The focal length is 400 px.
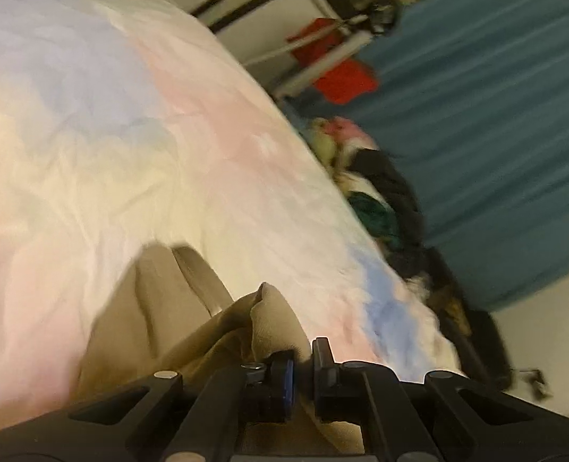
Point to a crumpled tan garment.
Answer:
(171, 307)

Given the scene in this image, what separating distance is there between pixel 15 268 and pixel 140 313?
0.365 ft

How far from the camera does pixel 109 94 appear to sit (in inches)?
16.26

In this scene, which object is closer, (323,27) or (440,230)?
(323,27)

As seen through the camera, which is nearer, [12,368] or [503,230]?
[12,368]

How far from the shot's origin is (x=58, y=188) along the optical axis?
0.304 metres

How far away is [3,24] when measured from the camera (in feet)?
0.984

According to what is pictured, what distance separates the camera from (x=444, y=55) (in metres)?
1.538

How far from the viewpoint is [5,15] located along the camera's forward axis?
1.004 ft

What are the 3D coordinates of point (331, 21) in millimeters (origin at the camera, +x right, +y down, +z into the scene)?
(170, -794, 1342)

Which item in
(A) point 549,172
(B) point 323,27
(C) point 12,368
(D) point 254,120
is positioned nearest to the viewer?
(C) point 12,368

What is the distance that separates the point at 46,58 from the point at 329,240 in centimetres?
56.9

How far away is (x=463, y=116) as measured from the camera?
165.6cm

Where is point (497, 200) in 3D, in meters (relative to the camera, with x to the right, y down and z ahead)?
(1.076, -0.162, 1.801)

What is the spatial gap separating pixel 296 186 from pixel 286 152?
0.078 m

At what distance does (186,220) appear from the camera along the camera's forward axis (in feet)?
1.432

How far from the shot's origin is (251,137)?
0.670 m

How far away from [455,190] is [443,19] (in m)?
0.834

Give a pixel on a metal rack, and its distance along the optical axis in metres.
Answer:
(332,62), 1.195 metres
